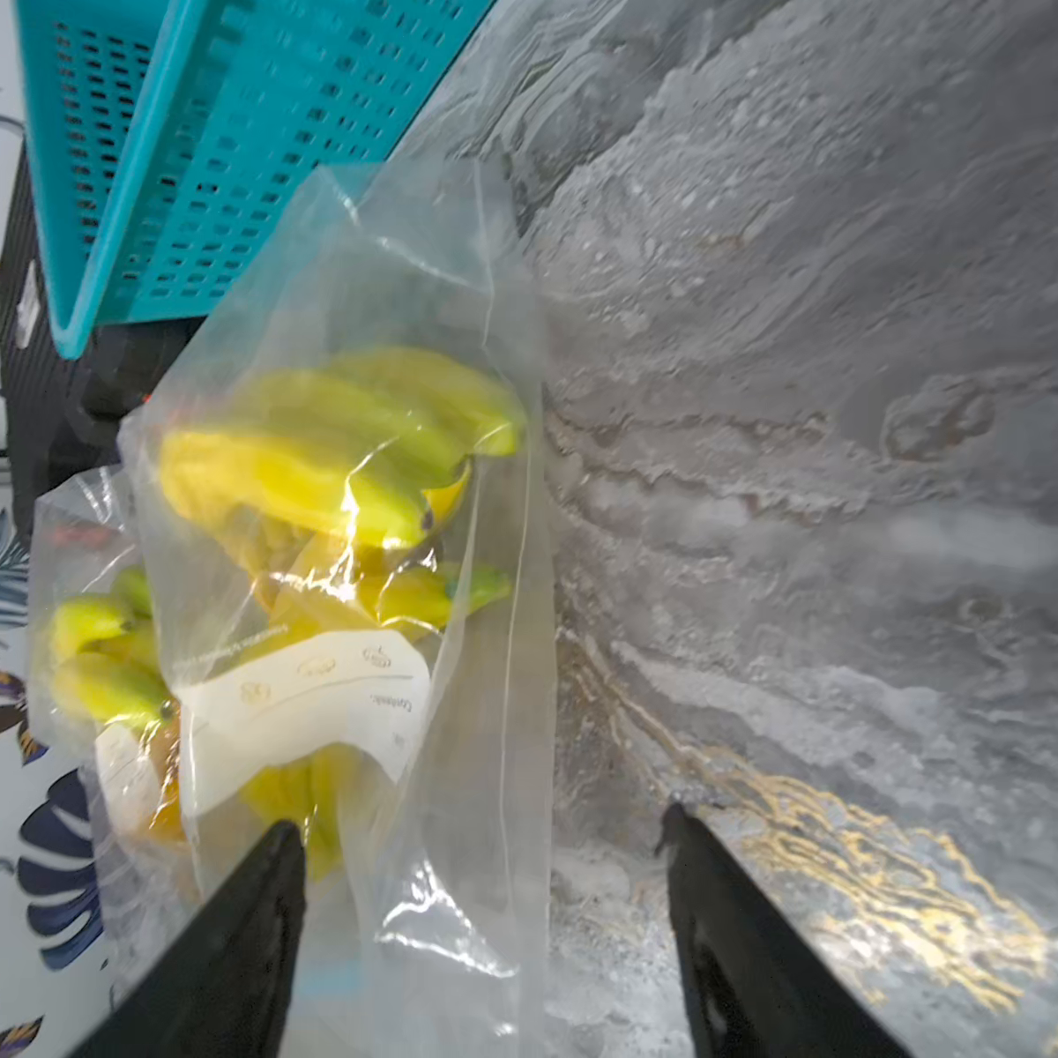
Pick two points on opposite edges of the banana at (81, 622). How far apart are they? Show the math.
Physical span: about 5.6 cm
Opposite edges: (49, 636), (125, 603)
Span in the image = sqrt((125 - 49)^2 + (636 - 603)^2) = 83 px
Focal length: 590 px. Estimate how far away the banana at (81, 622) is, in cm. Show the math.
Depth = focal length * physical span / span in the image = 590 * 5.6 / 83 = 39.8 cm
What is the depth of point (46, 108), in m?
0.314
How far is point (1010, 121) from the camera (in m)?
0.127
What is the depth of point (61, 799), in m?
0.759
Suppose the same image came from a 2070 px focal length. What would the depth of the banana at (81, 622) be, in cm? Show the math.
Depth = focal length * physical span / span in the image = 2070 * 5.6 / 83 = 139.7 cm
